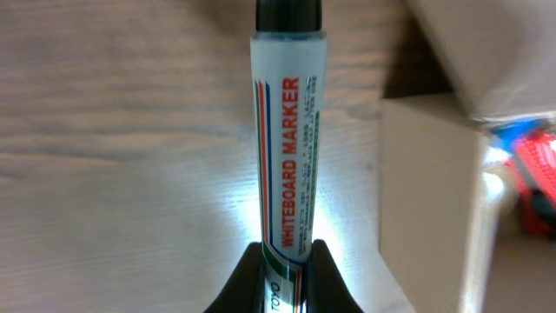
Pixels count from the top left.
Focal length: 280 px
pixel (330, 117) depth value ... 20 cm.
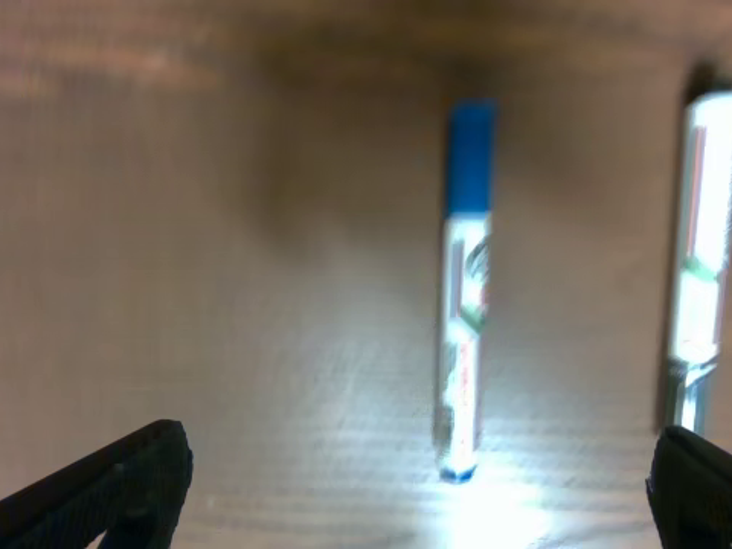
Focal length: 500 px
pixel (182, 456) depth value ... 10 cm.
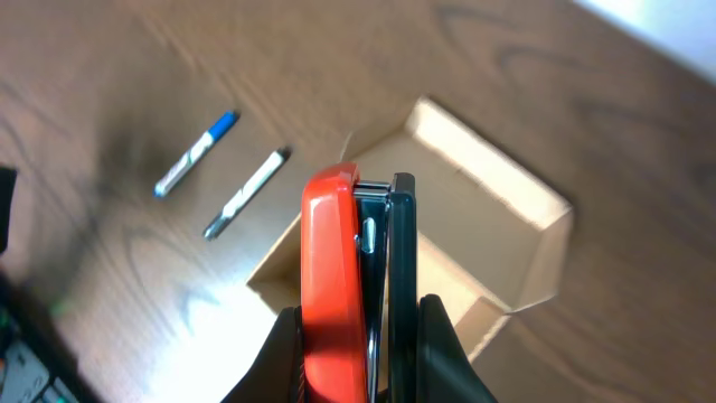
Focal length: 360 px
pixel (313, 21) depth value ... 47 cm.
